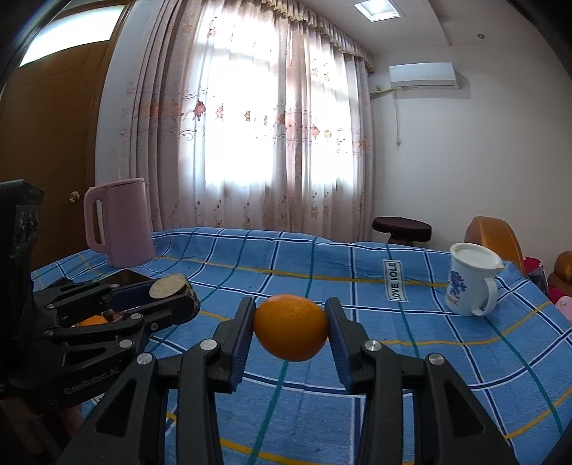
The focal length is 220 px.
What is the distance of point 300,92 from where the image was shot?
4.553ft

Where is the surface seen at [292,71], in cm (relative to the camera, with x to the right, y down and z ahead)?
(3.6, -134.1, 128.9)

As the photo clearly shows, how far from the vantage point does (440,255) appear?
36.3cm

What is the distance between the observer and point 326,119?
1684 mm

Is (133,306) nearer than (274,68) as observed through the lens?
Yes

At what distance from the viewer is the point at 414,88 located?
169.8cm

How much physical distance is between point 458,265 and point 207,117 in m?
1.293

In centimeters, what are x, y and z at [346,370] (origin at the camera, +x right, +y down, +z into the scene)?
(2.2, 4.6, 7.0)

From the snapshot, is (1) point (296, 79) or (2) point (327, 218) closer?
(1) point (296, 79)

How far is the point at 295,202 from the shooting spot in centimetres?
159.7

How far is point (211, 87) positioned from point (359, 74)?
1.853 meters

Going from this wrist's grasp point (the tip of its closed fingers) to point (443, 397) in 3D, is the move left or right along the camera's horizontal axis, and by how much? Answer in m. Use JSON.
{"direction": "right", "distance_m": 0.048}

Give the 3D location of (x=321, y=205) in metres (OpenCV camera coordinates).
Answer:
(0.285, -0.352, 1.844)

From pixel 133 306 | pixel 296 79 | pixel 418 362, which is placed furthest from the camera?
pixel 296 79

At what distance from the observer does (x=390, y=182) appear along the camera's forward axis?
2.265m

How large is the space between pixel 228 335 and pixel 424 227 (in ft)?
6.856

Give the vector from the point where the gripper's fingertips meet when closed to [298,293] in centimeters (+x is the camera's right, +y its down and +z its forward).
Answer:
(1.5, 4.0, 22.5)

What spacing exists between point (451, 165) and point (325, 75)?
5.056 feet

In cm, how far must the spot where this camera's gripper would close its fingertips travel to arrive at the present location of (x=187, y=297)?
7.1

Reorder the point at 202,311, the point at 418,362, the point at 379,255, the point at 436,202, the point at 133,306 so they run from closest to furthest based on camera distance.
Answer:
the point at 418,362
the point at 133,306
the point at 202,311
the point at 379,255
the point at 436,202

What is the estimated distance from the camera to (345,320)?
95mm

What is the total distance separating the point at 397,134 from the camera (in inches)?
80.72

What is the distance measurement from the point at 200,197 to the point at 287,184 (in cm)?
62.5

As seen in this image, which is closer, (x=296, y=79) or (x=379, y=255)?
(x=379, y=255)

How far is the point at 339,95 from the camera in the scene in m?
1.745

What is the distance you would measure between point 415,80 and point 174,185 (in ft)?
8.268

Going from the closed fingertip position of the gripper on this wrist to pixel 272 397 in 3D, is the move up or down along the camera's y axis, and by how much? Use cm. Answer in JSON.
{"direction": "down", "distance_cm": 10.1}
